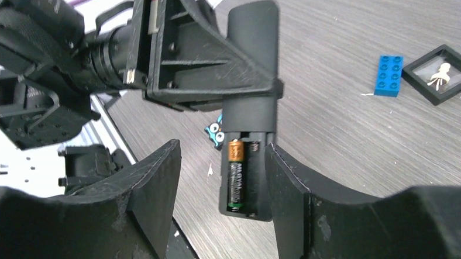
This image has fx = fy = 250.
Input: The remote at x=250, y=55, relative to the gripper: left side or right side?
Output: Right
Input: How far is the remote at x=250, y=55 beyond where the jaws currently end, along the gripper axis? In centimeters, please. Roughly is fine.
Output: Around 6 centimeters
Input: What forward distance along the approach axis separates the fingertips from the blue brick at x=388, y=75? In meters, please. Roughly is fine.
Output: Around 0.22 meters
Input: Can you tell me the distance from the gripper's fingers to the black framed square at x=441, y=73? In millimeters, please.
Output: Around 388 millimeters
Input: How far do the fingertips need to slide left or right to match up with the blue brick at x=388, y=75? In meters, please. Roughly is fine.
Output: Right 0.25 meters
